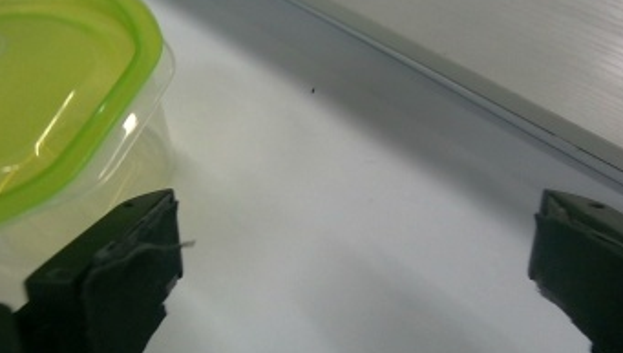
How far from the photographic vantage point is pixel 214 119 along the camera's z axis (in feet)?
0.60

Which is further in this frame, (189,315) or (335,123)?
(335,123)

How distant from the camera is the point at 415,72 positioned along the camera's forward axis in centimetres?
18.9

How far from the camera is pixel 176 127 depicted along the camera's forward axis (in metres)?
0.18

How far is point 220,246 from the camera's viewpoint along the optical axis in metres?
0.15

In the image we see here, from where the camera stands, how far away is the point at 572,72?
164mm

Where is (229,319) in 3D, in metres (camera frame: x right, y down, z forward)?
(-0.028, 0.049, 0.136)

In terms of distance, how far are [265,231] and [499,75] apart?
0.381 feet

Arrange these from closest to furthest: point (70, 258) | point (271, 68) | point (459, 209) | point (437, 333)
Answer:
1. point (70, 258)
2. point (437, 333)
3. point (459, 209)
4. point (271, 68)

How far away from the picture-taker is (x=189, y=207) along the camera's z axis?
160 mm

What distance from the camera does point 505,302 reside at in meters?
0.13

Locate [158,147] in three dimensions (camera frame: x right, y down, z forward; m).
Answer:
(-0.067, -0.013, 0.175)

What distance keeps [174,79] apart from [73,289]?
15.7cm

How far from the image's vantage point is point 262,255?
0.15 metres

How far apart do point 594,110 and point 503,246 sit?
2.63 inches

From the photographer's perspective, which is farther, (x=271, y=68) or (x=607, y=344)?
(x=271, y=68)

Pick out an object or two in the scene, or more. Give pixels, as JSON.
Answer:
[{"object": "container", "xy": [35, 110]}]

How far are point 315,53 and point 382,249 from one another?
4.21 inches
